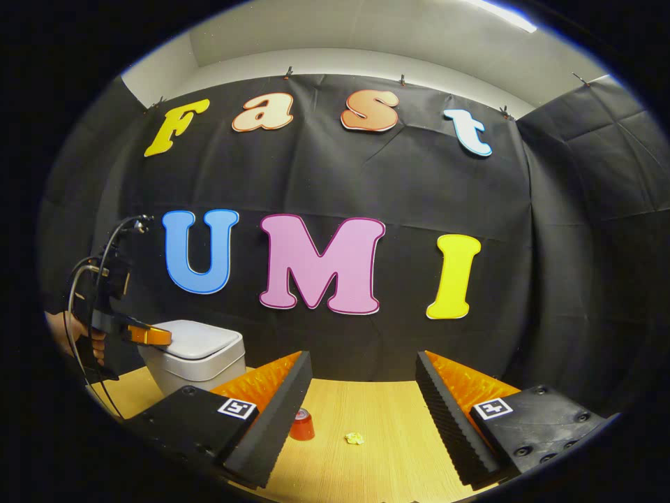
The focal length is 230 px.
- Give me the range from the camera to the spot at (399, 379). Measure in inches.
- 26.5 inches.
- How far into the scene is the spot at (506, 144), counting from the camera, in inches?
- I'd say 26.8 inches.
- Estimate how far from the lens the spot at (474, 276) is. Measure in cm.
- Roughly 64.3 centimeters.
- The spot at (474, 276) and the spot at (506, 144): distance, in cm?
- Looks like 72.7 centimeters.
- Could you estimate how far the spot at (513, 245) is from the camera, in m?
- The camera is 0.646 meters from the spot at (513, 245).
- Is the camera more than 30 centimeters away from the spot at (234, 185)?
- yes
